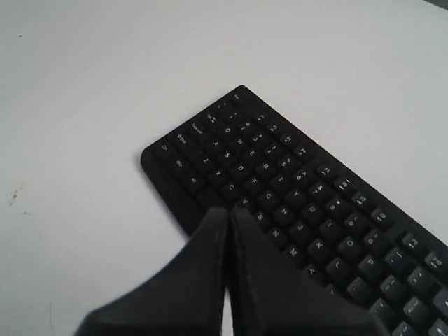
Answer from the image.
- How far does the arm still need to advance before the fingertips are even with the keyboard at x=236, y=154, in meters?
- 0.208 m.
- To center the gripper on the keyboard, go left or right?
- Right.
